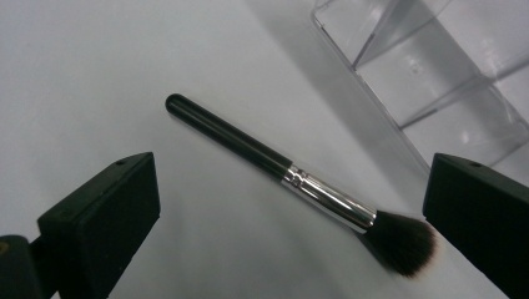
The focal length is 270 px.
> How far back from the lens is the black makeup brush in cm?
Approx. 13.0 centimetres.
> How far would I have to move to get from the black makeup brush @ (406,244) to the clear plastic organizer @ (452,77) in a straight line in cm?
Approx. 9.2 centimetres.
